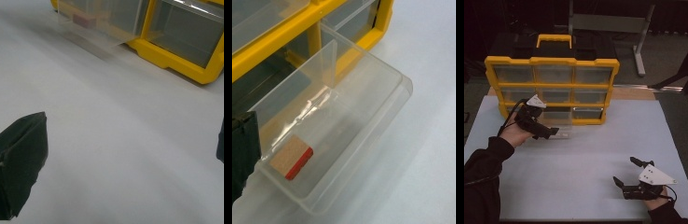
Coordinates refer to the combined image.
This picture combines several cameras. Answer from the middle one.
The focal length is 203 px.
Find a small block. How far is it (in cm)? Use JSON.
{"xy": [293, 156], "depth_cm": 18.8}
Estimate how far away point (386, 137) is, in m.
0.243
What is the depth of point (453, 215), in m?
0.206
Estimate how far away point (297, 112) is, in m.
0.234
